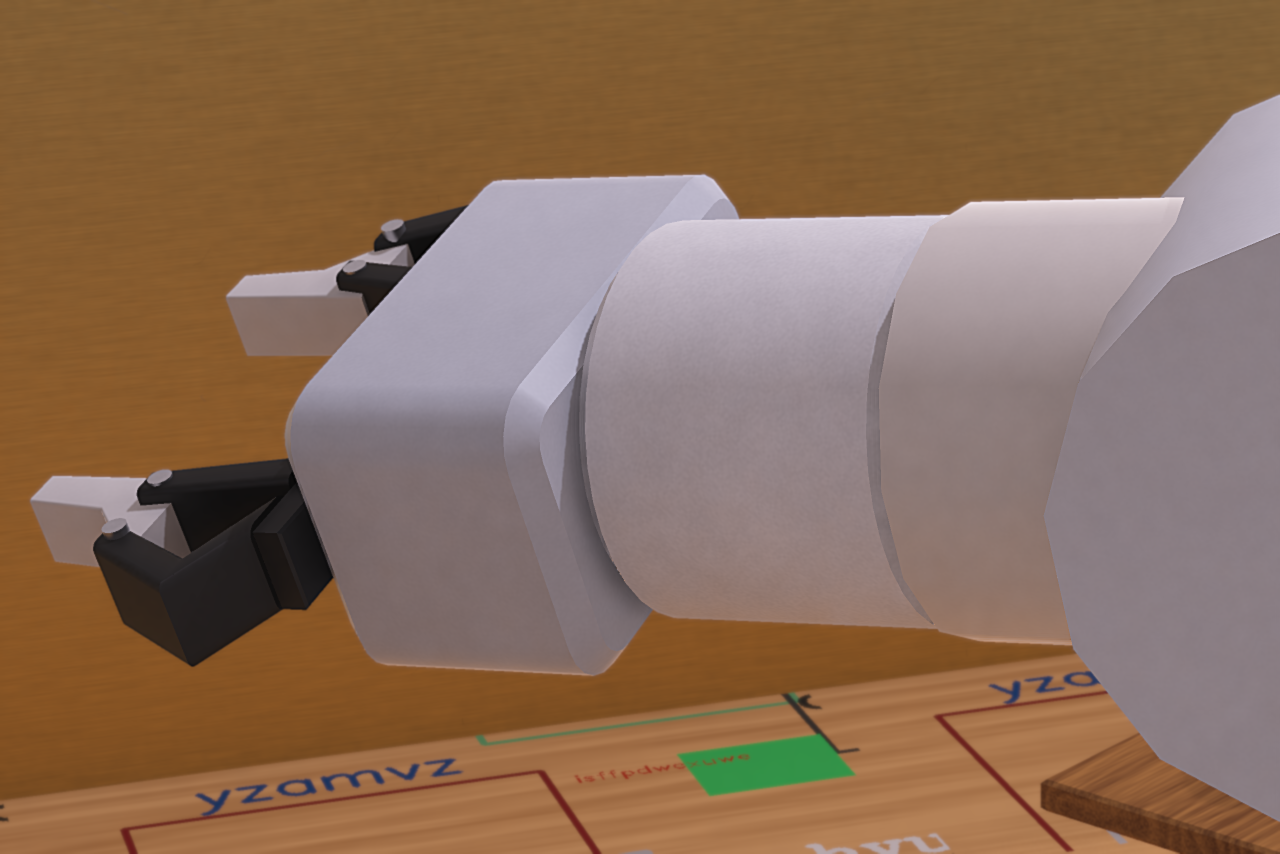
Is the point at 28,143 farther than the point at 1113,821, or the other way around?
the point at 28,143

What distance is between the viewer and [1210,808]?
0.840 meters

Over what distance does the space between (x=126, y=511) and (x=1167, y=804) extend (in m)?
0.294

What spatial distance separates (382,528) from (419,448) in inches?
0.78

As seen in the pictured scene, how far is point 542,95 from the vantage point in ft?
3.611

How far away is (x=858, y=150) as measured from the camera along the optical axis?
1134 mm

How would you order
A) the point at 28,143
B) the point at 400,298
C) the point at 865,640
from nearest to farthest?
the point at 400,298 → the point at 28,143 → the point at 865,640

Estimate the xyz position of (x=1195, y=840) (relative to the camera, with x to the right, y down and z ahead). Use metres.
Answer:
(0.124, 0.092, 0.831)

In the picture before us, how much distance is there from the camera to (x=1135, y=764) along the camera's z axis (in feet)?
2.837

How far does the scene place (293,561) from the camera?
24.69 inches

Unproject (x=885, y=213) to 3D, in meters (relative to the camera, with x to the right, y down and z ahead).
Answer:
(0.075, -0.066, 1.143)

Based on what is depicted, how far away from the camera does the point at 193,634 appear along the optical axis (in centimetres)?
62.5

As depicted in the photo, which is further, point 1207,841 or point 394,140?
point 394,140

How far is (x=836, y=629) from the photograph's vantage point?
117.9 centimetres

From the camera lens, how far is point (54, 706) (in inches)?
43.81

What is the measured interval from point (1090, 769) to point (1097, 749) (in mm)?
270

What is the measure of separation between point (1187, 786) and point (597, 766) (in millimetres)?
310

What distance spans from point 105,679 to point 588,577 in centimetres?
52.7

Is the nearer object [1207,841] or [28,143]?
[1207,841]

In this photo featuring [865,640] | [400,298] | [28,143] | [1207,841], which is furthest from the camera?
[865,640]

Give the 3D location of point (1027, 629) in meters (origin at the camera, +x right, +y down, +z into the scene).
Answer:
(0.061, 0.032, 0.587)

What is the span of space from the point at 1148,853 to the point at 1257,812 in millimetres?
223

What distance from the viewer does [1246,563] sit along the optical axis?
53.2 cm
